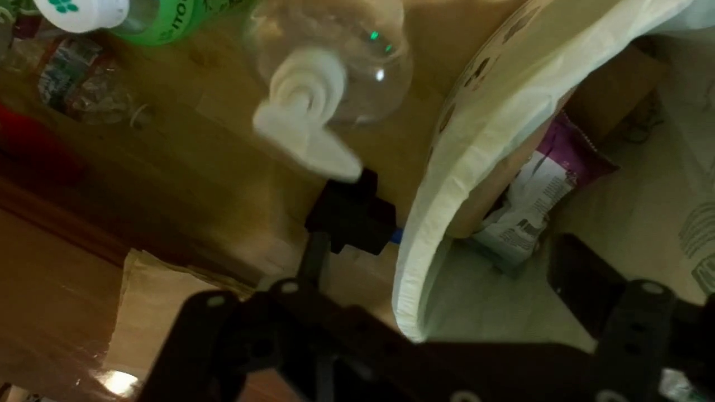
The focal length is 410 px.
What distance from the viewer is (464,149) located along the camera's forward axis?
213 mm

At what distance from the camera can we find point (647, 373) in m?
0.077

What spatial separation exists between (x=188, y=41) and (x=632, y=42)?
377 millimetres

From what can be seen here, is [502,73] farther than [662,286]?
Yes

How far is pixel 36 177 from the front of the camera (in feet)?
1.208

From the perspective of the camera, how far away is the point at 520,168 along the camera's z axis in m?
0.306

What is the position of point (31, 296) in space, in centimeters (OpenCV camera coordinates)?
(-30.5, 8.7, 38.1)

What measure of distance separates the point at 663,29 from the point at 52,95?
477 millimetres

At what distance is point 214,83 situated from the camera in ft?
1.368

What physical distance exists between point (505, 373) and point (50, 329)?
1.537ft

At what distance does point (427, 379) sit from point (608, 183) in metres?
0.332

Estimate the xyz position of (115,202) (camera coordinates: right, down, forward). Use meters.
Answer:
(-0.305, 0.000, 0.512)

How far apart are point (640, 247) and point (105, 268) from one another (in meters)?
0.422

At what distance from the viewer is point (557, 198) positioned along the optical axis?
1.003 feet

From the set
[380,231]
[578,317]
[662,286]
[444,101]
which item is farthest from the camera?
[380,231]

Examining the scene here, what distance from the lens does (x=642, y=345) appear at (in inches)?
3.39

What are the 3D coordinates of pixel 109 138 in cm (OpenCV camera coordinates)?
(-28.5, -7.3, 46.6)

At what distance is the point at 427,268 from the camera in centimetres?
25.1

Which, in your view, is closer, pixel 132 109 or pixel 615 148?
pixel 615 148

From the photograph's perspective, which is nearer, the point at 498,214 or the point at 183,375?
the point at 183,375

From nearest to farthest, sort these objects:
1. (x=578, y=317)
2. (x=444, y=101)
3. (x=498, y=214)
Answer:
(x=578, y=317) < (x=498, y=214) < (x=444, y=101)

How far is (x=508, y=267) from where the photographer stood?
1.177 ft

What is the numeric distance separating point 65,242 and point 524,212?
37.3 cm
